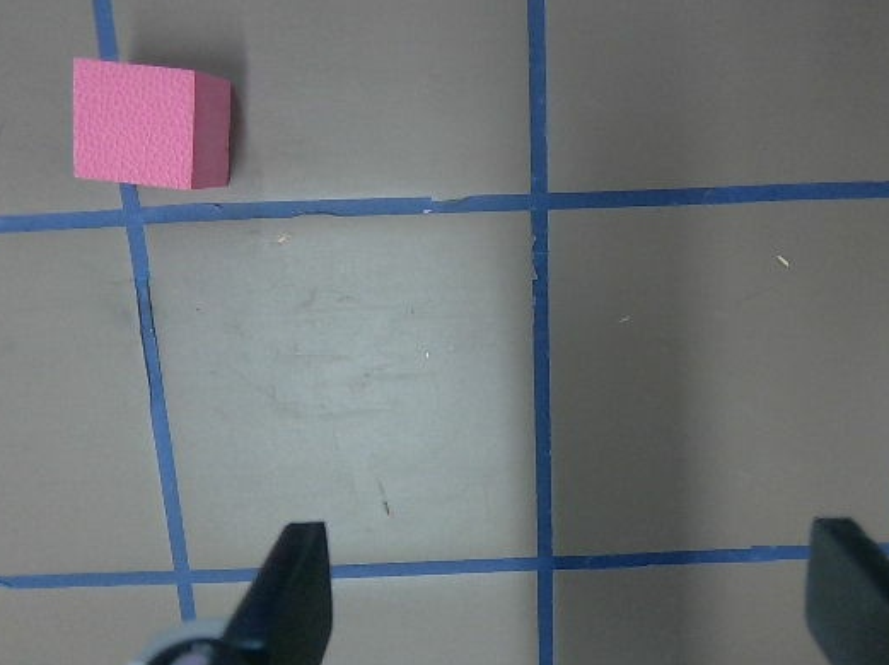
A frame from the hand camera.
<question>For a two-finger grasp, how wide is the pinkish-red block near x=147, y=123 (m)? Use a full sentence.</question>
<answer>The span of the pinkish-red block near x=147, y=123 from edge to edge is 0.081 meters.</answer>
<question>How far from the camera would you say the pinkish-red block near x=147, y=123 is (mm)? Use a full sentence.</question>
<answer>The camera is separated from the pinkish-red block near x=147, y=123 by 403 millimeters.</answer>
